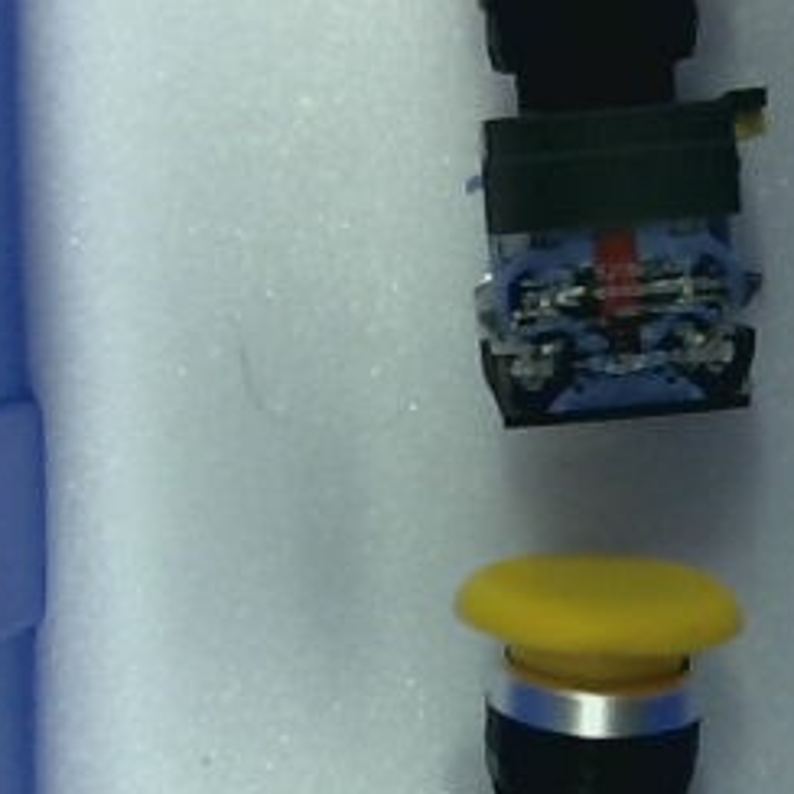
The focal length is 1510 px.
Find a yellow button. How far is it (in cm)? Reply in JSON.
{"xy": [574, 616], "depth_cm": 19.5}
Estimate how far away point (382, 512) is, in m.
0.223
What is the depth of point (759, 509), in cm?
22.3
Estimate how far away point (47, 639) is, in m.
0.224
